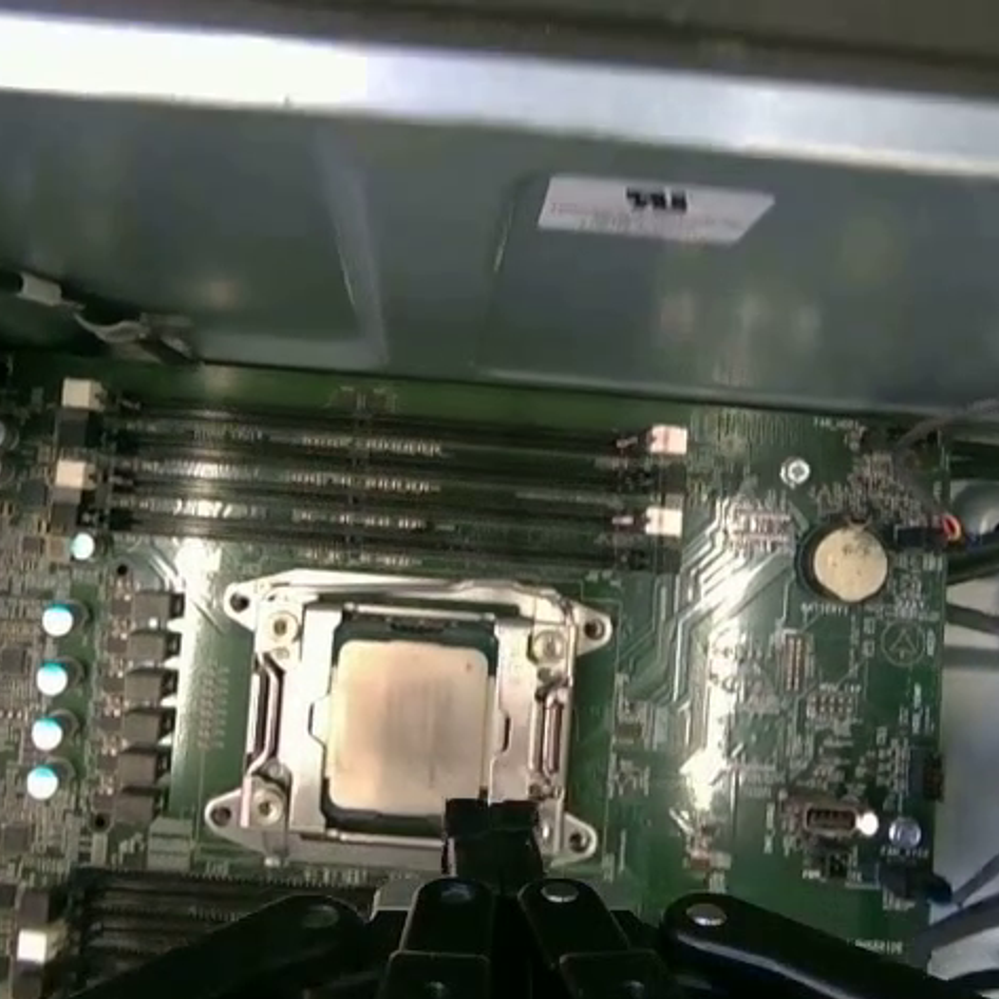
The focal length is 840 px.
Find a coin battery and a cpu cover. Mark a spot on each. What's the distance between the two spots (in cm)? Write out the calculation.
Coin battery: pixel (847, 558), depth ≈ 22.1 cm
Cpu cover: pixel (552, 729), depth ≈ 21.5 cm
Gap in the image plane ≈ 9.0 cm
Depth gap = 22.1 - 21.5 = 0.6 cm
Straight-line distance = sqrt(gap in the image plane^2 + depth gap^2) = sqrt(9.0^2 + 0.6^2) = 9.0 cm
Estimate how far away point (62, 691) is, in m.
0.212
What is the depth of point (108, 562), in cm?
22.2
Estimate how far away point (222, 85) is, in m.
0.076
